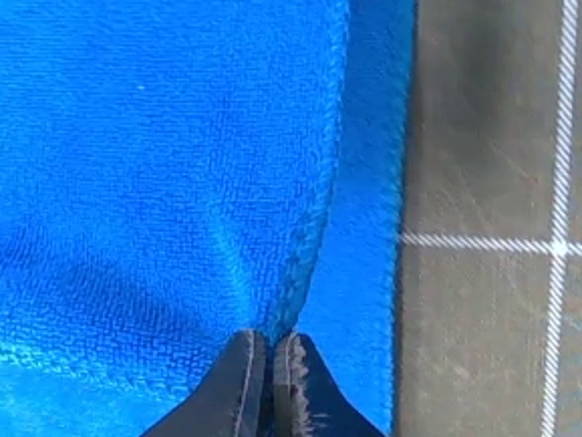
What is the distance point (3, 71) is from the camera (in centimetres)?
19.3

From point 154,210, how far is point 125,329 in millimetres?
27

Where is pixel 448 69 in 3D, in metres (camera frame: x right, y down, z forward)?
(0.037, -0.035, 0.190)

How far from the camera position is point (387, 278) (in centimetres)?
20.9

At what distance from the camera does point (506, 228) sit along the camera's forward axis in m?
0.197

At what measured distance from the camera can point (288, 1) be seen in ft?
0.573

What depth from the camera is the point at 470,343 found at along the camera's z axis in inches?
8.29

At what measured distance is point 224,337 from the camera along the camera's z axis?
0.537 ft

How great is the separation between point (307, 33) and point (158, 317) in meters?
0.070

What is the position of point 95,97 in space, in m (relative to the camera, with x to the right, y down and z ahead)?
(-0.046, -0.028, 0.185)

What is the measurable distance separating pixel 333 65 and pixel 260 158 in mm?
25

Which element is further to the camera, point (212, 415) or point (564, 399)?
point (564, 399)

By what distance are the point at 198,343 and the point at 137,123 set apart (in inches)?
2.07

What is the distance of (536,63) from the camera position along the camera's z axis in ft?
0.597

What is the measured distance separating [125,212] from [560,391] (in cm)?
12.1

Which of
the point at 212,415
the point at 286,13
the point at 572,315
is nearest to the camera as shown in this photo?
the point at 212,415

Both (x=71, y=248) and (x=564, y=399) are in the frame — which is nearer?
(x=71, y=248)

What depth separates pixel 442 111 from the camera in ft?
0.635

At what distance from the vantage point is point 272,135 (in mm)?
171

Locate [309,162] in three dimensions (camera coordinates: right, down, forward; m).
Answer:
(0.004, -0.012, 0.169)

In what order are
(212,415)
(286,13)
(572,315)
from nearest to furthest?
1. (212,415)
2. (286,13)
3. (572,315)

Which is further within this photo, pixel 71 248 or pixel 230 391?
pixel 71 248

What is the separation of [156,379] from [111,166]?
0.165ft
